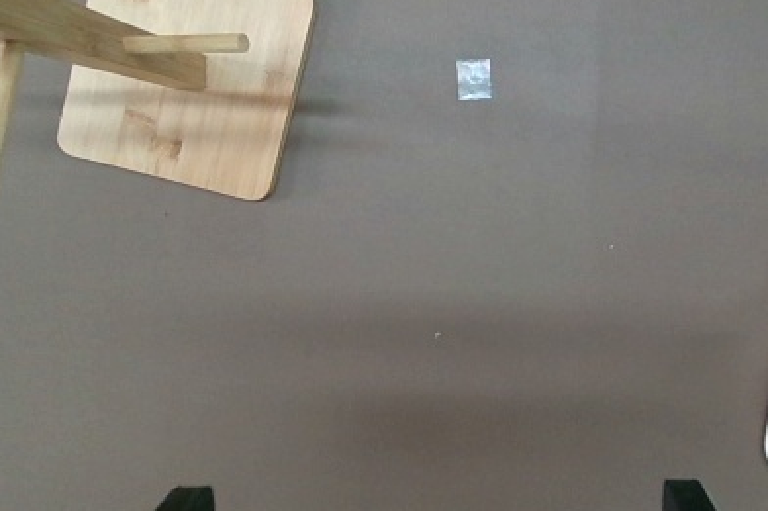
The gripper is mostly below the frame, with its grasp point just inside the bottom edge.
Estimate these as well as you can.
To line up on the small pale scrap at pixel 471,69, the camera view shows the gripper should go up.
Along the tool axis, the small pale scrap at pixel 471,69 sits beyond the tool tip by 41.2 cm.
